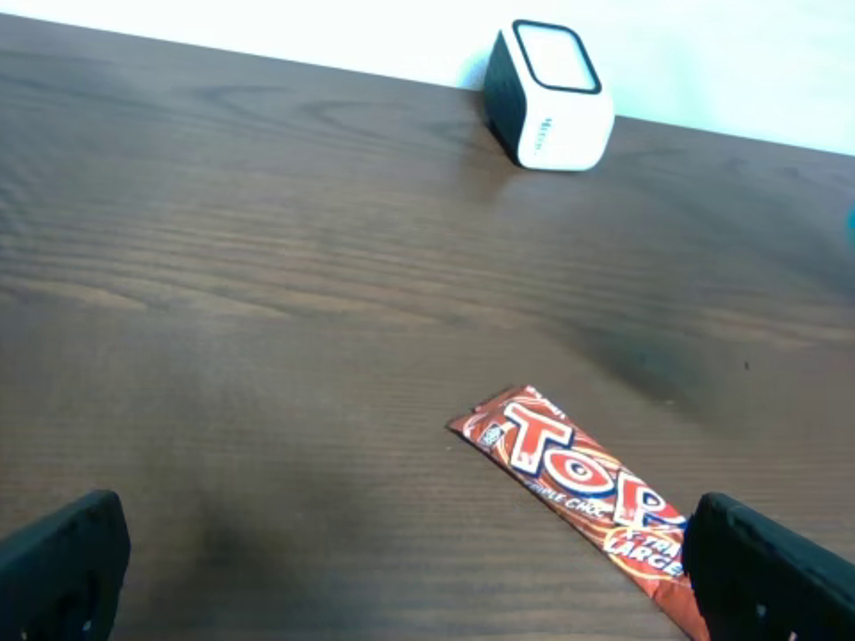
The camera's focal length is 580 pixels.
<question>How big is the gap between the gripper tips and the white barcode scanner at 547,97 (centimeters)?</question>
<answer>44.2</answer>
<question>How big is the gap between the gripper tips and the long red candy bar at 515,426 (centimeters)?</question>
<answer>19.7</answer>
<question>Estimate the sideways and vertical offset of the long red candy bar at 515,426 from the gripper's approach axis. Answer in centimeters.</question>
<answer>5.5 right; 9.9 down</answer>
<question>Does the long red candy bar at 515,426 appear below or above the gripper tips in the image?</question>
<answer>above</answer>
